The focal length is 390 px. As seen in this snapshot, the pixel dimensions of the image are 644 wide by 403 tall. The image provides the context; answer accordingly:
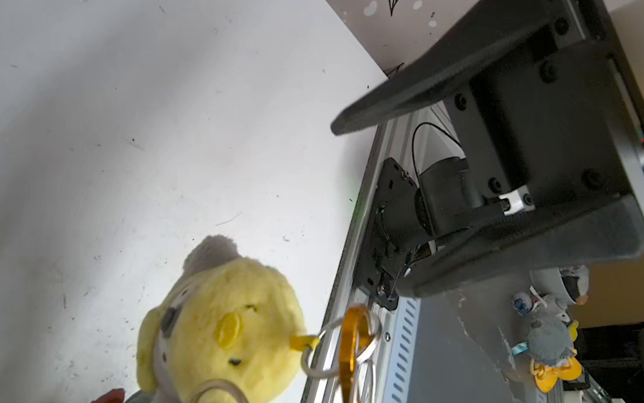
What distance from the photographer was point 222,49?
41.9 cm

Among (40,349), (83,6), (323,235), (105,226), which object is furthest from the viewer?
(323,235)

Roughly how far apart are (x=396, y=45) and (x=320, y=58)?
21.1cm

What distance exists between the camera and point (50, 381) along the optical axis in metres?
0.244

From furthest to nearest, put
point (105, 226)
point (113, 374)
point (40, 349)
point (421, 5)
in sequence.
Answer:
point (421, 5), point (105, 226), point (113, 374), point (40, 349)

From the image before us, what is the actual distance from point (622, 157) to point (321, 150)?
373 mm

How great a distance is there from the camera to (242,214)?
0.374 metres

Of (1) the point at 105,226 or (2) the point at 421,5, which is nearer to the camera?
(1) the point at 105,226

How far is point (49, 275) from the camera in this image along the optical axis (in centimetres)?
26.0

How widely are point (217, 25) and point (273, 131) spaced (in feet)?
0.384

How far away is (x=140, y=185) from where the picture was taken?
0.317 metres

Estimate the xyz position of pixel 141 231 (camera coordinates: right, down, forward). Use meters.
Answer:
(-0.137, 0.021, 0.307)

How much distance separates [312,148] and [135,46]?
201 mm

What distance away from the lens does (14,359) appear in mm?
236

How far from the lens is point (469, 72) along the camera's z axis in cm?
14.1

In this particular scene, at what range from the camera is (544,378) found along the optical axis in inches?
26.37

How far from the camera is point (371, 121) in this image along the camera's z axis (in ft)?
0.530

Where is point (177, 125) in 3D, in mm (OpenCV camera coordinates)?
(-127, -62, 355)

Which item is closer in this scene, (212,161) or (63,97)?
(63,97)

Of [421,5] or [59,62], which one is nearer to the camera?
[59,62]

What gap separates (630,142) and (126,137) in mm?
323

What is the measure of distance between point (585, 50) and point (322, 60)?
1.441ft

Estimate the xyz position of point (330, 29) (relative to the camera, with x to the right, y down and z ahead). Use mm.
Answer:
(12, -232, 572)
